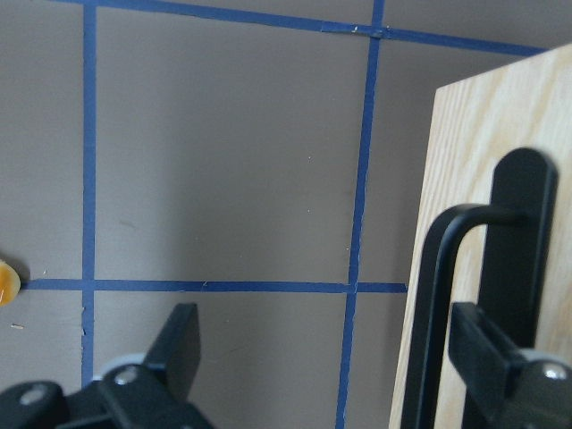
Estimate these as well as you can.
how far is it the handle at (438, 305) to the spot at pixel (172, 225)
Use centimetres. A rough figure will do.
28 cm.
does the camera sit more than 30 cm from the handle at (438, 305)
No.
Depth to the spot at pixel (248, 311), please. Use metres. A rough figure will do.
0.39 m.
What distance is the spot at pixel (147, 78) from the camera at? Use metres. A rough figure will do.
0.35 m.
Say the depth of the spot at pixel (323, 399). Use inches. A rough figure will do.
16 in.
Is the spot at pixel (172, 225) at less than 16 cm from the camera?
No.
